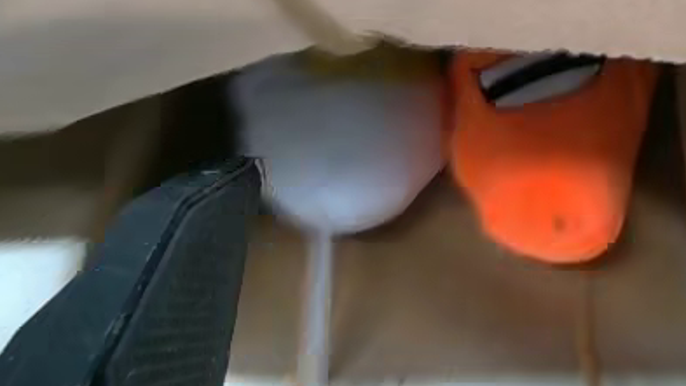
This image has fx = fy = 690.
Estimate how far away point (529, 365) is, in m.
0.187
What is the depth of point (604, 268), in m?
0.193
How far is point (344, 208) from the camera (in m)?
0.184
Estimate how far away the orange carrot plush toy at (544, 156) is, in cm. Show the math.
True span: about 4.8 cm
Endpoints: (452, 148), (634, 165)
Span in the image = sqrt((634 - 452)^2 + (165 - 148)^2) = 183 px
Distance = focal length * true span / span in the image = 690 * 4.8 / 183 = 18.1 cm
